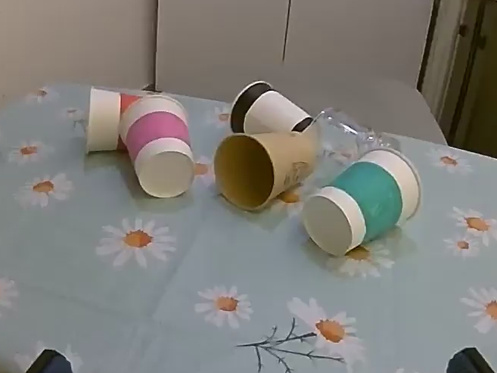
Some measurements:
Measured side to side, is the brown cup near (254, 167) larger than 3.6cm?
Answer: yes
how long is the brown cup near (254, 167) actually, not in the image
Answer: about 9.6cm
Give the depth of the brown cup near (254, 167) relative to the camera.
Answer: about 42.9cm
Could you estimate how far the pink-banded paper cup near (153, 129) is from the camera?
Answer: about 42.2cm
